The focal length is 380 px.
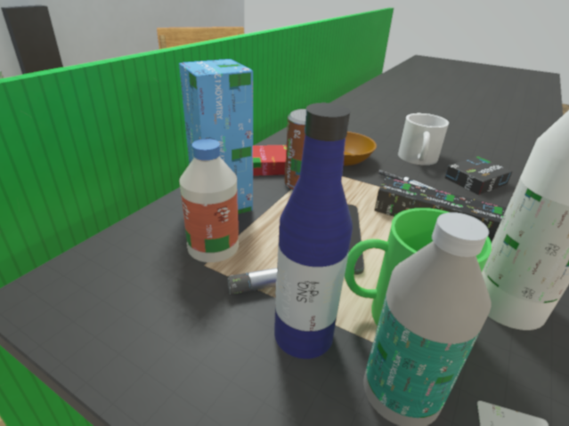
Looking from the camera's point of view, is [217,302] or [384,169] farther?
[384,169]

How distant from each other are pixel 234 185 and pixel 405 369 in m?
0.26

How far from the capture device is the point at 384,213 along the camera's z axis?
580mm

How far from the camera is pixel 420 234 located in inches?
15.77

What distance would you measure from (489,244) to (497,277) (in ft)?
0.26

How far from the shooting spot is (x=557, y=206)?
331mm

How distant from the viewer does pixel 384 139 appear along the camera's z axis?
84.1 centimetres

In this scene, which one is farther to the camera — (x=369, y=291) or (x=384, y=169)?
(x=384, y=169)

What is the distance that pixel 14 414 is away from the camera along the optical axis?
0.64m

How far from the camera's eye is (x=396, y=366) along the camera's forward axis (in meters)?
0.28

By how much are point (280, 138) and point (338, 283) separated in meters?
0.55

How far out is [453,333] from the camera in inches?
9.73

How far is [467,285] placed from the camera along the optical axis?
0.795ft

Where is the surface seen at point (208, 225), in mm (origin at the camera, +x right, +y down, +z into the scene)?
(-89, 14, 438)

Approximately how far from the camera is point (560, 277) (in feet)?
1.19

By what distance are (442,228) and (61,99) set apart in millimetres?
553

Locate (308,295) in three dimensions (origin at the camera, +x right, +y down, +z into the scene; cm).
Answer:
(2.0, 6.9, 31.4)

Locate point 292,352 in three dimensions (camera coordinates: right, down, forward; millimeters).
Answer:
(7, 133, 359)

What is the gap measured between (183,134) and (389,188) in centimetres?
44.8

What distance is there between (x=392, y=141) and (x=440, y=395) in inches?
24.66
